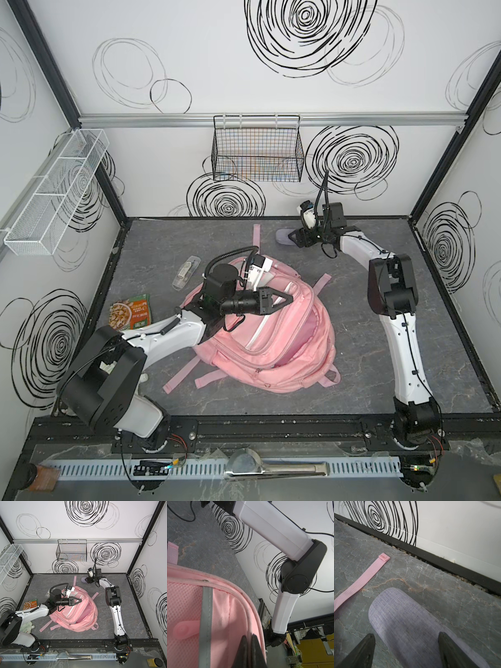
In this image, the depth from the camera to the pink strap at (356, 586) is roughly 181 mm.
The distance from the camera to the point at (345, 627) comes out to 147 mm.
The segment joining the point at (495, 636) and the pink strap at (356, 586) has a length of 240 mm.
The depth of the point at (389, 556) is 210 mm.
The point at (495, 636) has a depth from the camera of 133 mm.
